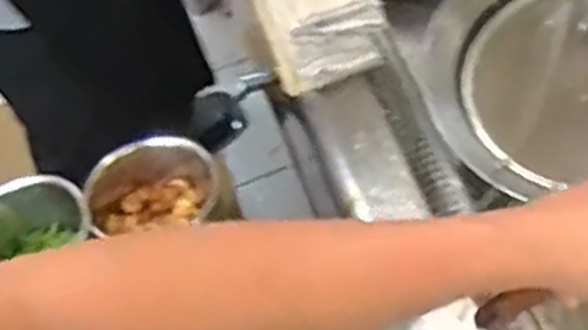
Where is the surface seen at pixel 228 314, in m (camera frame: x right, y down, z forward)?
(-0.028, 0.066, 0.402)

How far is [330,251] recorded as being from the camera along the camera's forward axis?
1.369 feet

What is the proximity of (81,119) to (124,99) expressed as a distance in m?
0.074

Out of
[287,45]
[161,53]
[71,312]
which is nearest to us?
[71,312]

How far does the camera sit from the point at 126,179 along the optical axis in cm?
86.5

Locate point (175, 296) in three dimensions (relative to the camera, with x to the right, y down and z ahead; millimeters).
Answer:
(-50, 56, 391)

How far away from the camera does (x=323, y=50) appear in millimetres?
894

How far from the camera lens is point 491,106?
0.799m

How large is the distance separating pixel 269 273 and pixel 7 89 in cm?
98.4

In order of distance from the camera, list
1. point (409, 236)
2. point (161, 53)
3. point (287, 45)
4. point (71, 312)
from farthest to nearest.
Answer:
point (161, 53) → point (287, 45) → point (409, 236) → point (71, 312)

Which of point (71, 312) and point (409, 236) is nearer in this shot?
point (71, 312)

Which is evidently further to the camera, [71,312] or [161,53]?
[161,53]

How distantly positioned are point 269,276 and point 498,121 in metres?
0.443

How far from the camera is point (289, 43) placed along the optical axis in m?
0.897

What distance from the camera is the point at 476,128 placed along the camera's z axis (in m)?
0.753

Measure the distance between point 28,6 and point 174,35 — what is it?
11.16 inches

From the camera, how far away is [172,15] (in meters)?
1.391

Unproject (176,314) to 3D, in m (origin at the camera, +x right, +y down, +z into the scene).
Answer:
(-0.049, 0.064, 0.392)

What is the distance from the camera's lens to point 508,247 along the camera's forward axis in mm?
438

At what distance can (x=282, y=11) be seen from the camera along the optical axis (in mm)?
888

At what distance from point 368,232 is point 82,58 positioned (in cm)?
100.4

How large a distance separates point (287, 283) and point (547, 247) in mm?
136

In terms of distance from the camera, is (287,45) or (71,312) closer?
(71,312)
